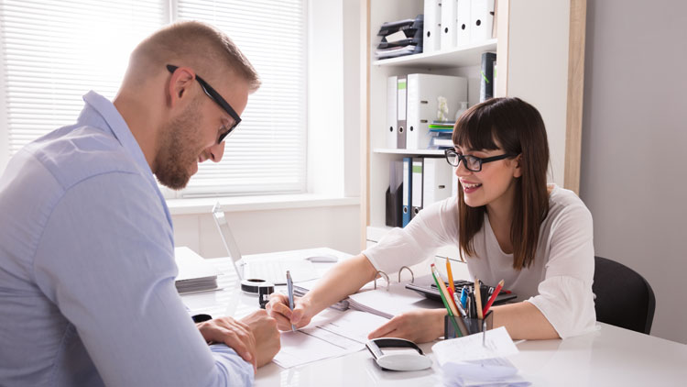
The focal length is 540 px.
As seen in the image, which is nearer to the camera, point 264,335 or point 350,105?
point 264,335

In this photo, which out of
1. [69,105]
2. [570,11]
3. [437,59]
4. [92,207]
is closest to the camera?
[92,207]

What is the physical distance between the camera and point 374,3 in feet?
8.95

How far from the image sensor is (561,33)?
2.15 meters

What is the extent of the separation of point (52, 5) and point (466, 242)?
2.70m

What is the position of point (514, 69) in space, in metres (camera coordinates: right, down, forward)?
(0.66, -0.48, 2.07)

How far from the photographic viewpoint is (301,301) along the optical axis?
1310mm

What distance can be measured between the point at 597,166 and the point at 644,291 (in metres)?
0.99

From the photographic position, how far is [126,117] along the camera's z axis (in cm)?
92

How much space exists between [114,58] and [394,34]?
1.68 m

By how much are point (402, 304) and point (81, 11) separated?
2.71 metres

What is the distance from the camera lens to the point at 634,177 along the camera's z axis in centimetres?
217

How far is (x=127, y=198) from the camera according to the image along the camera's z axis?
0.73 m

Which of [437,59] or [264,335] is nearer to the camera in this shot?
[264,335]

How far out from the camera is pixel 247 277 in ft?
5.83

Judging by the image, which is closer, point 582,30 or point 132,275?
point 132,275

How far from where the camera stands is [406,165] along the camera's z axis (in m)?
2.76

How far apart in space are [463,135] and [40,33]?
2580mm

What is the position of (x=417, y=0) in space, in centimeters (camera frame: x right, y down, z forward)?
(39, -103, 288)

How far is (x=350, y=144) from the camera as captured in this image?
11.7ft

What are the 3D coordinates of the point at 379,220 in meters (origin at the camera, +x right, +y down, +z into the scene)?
(0.20, 0.15, 2.91)

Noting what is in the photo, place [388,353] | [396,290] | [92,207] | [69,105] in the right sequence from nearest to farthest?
[92,207]
[388,353]
[396,290]
[69,105]

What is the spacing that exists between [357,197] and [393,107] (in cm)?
97
